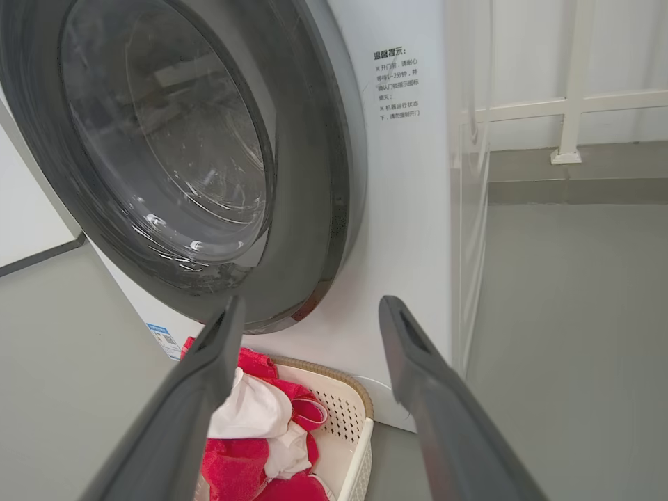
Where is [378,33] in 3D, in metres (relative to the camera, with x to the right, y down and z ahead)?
(0.031, -0.152, 0.254)

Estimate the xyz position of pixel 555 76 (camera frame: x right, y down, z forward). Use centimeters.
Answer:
(65.7, -51.6, 109.9)

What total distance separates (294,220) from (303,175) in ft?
0.162

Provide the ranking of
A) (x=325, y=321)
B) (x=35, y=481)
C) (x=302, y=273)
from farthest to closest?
(x=35, y=481), (x=325, y=321), (x=302, y=273)

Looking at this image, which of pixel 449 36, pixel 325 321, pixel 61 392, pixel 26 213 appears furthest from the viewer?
pixel 26 213

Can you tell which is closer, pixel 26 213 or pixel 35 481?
pixel 35 481

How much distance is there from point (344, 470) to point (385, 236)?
0.385 metres

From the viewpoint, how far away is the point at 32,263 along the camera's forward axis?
1594 millimetres

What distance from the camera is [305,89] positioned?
0.826ft

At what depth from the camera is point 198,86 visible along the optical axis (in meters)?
0.376

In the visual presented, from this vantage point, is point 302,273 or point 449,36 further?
point 302,273

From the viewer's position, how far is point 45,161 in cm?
44.5

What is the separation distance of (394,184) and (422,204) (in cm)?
3.0

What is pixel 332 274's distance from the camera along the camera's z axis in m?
0.338

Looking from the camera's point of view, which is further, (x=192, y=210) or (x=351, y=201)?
(x=192, y=210)

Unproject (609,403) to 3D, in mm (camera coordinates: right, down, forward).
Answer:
(414, 231, 521)

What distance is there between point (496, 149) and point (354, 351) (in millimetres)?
1072

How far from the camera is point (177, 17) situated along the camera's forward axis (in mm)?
309

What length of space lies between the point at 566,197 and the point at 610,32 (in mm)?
462

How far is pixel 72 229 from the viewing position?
1610 millimetres

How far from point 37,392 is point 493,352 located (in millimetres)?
1082

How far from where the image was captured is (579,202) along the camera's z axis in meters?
1.025

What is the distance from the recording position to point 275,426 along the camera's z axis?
0.460 metres
